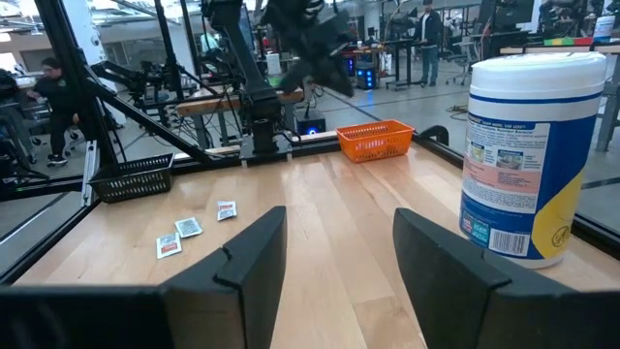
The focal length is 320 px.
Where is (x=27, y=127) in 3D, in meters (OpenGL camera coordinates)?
(-2.907, 0.495, -3.213)

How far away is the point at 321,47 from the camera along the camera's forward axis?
522 mm

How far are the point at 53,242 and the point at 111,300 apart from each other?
0.60 m

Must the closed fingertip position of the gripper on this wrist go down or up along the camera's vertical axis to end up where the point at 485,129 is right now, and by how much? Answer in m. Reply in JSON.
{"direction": "up", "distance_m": 0.064}

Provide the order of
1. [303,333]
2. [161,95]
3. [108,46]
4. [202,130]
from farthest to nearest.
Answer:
[108,46]
[161,95]
[202,130]
[303,333]

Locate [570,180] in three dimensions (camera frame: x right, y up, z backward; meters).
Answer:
(0.243, -0.005, -0.292)

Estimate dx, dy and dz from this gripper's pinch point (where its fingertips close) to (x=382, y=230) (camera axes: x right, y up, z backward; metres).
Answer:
(0.087, -0.056, -0.319)

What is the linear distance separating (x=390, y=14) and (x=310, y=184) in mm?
4471

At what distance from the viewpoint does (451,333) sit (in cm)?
7.0

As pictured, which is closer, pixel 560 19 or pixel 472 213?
pixel 472 213

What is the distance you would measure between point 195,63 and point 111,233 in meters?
1.97

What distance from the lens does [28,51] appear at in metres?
4.64

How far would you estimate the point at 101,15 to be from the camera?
457.1cm

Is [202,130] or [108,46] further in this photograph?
[108,46]

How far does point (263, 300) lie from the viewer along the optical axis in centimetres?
7.6

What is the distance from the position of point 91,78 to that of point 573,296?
76.9 centimetres

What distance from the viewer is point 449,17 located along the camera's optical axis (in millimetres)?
4437

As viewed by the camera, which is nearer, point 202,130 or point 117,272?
point 117,272

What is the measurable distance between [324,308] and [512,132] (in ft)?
0.80

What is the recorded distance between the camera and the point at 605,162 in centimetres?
229.4

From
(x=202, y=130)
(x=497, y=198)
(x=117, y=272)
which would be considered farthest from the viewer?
(x=202, y=130)

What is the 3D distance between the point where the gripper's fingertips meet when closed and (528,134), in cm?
26.1

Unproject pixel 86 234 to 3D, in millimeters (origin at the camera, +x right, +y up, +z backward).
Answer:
(-366, -96, -511)

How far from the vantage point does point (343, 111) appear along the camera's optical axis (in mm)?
3411

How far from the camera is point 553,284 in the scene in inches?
2.38

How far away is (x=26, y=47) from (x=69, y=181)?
5716 millimetres

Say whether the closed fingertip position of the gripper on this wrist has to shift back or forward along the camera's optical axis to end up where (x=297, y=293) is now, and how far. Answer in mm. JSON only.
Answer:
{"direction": "forward", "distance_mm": 226}
